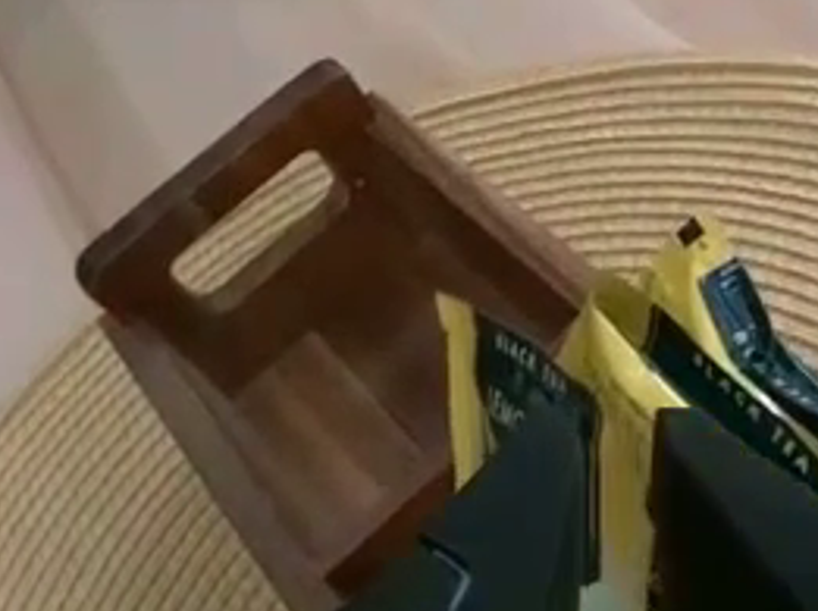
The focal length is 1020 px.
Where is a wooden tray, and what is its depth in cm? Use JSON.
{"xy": [293, 368], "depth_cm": 24.0}
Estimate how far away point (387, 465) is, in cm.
22.3
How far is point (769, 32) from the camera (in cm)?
27.2
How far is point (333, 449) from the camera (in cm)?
22.9
